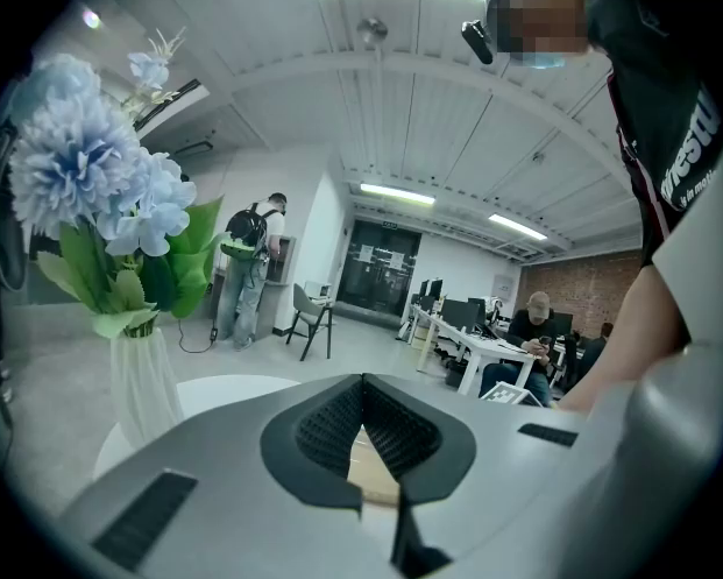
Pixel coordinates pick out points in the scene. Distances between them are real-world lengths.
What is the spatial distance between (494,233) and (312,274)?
13.819 ft

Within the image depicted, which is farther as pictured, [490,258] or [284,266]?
[490,258]

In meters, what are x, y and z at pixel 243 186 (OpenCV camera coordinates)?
(-1.970, -1.716, 2.393)

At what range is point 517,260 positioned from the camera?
4.315 metres

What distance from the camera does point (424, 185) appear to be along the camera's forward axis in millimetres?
2888

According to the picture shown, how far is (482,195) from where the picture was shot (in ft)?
8.617

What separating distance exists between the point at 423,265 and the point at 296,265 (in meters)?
3.447

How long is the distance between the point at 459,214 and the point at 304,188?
3346 mm

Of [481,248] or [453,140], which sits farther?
[481,248]

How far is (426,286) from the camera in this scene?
415.6 cm

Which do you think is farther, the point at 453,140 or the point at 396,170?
the point at 396,170

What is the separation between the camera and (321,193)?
7.977ft

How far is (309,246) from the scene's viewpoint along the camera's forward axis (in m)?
2.501

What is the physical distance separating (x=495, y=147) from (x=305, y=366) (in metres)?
3.468

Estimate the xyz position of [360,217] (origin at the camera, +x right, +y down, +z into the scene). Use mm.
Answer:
(-34, -1999, 4666)

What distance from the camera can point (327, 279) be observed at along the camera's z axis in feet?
12.287

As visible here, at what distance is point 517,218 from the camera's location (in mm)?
2719

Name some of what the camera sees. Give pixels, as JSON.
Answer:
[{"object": "container", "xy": [373, 471]}]
